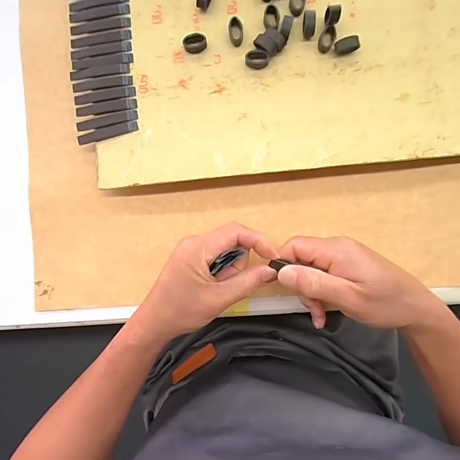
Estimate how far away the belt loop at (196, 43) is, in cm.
29.0
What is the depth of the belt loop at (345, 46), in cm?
28.6
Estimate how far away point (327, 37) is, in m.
0.282
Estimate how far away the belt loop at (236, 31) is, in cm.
28.8
